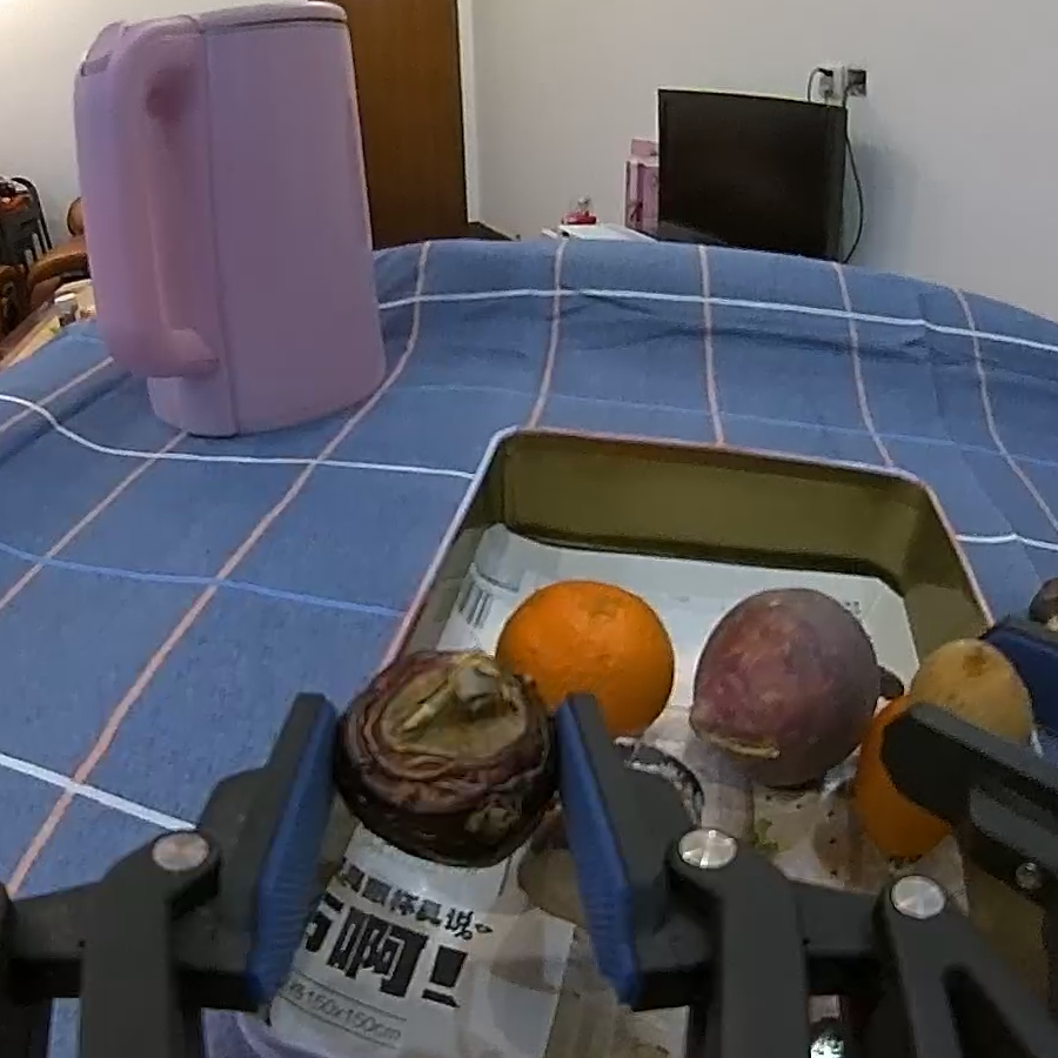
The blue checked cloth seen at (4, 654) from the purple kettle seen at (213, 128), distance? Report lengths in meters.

0.234 m.

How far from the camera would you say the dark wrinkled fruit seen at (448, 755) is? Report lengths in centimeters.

10.6 cm.

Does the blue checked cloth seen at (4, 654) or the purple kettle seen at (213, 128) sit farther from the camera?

The purple kettle.

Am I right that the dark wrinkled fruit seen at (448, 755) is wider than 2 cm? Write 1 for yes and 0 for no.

1

